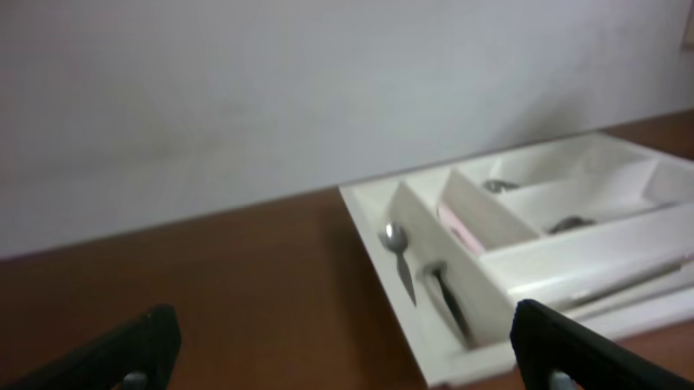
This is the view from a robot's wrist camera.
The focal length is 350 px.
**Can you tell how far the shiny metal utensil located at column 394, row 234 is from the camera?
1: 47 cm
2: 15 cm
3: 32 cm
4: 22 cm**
1

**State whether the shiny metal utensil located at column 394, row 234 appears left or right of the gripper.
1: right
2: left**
1

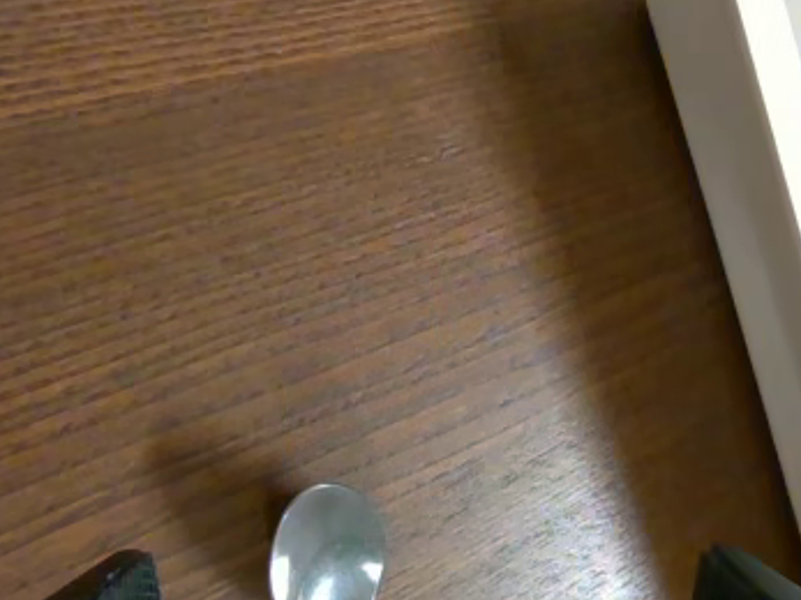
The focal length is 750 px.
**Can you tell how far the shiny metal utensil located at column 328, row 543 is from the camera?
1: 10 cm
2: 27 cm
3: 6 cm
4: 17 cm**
4

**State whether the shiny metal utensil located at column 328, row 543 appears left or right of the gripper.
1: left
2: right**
1

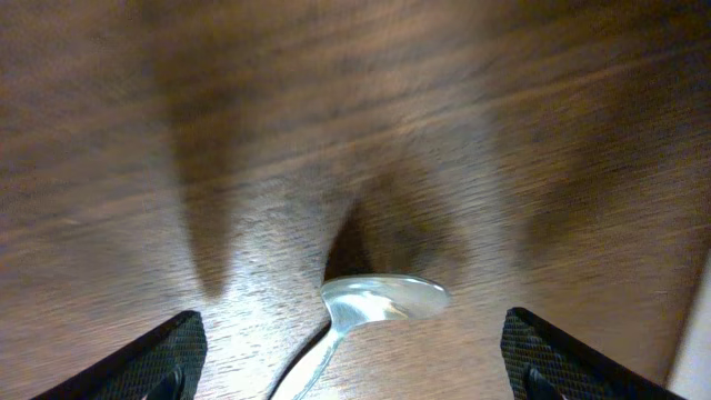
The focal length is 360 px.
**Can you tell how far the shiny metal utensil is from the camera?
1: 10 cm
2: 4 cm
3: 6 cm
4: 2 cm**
1

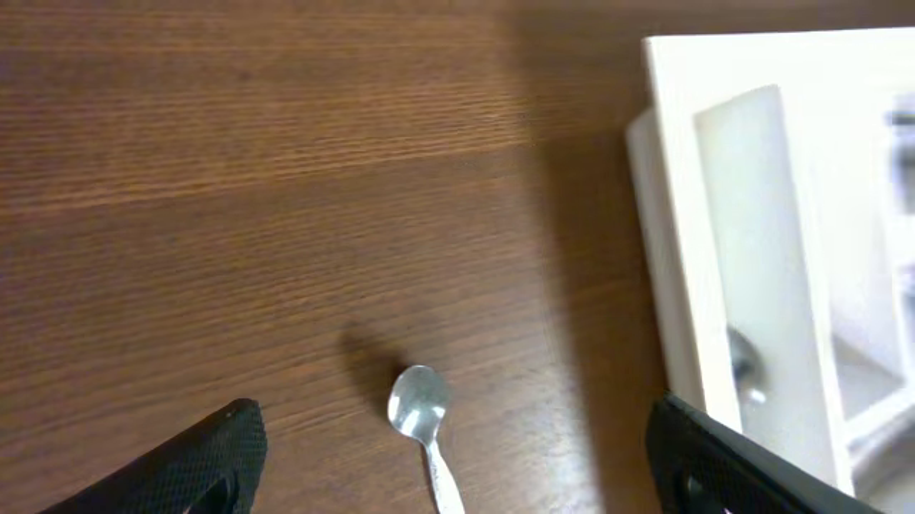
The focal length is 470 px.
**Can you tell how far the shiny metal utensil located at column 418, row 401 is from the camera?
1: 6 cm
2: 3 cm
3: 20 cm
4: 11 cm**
3

